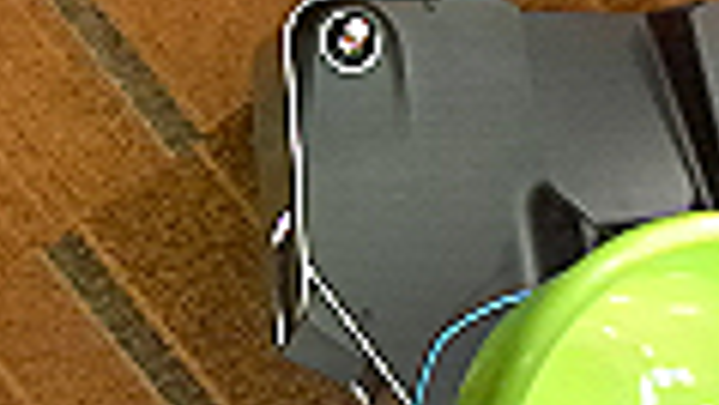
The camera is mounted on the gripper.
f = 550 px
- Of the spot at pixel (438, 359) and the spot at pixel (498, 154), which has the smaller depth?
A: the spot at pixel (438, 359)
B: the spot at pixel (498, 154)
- A
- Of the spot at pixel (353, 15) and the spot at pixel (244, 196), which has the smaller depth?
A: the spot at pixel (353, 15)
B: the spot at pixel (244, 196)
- A
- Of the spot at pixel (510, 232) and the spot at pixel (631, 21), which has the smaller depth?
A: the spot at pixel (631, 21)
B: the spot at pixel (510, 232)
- B
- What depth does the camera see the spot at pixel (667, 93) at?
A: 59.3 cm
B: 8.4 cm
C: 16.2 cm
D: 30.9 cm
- A
